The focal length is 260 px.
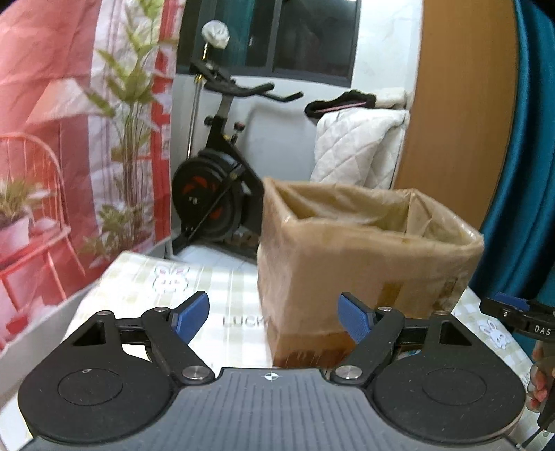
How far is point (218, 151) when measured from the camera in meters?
1.234

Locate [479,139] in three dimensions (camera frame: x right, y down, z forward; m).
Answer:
(0.577, -0.266, 0.518)

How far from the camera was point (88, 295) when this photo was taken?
40.8cm

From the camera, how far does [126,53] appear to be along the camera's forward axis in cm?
62.3

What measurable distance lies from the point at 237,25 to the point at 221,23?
0.409 ft

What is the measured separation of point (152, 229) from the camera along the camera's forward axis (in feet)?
3.529

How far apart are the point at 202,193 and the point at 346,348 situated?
1.183 meters

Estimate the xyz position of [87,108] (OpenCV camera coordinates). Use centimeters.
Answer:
(-58.9, -40.1, 59.5)

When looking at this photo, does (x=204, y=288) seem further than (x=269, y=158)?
No

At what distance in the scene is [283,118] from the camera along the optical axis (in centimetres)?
132.8

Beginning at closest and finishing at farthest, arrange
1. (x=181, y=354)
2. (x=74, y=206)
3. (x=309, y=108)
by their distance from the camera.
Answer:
(x=181, y=354) < (x=74, y=206) < (x=309, y=108)

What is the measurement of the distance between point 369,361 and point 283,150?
1431 mm

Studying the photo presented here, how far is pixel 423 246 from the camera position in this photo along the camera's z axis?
0.842ft

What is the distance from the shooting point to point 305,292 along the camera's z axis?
26.9cm

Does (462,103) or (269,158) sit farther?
(269,158)

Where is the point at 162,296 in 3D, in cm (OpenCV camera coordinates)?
(-20.8, 11.6, 44.8)

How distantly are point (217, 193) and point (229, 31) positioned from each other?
3.827 feet

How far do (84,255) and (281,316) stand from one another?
83.4 centimetres

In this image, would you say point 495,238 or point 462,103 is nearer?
point 462,103

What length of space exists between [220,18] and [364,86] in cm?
113.9

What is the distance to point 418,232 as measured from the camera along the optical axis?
44.0cm

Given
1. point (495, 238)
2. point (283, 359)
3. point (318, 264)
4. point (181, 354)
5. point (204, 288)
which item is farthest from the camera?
point (495, 238)

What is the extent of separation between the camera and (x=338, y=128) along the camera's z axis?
0.866 metres
